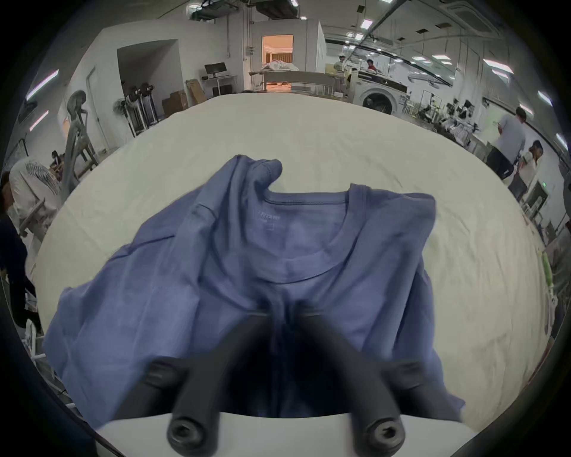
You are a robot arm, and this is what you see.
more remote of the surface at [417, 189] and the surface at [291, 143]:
the surface at [291, 143]
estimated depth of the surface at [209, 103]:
60 cm
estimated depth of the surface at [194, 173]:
21 cm
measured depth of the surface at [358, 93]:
131 cm
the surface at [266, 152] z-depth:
24 cm
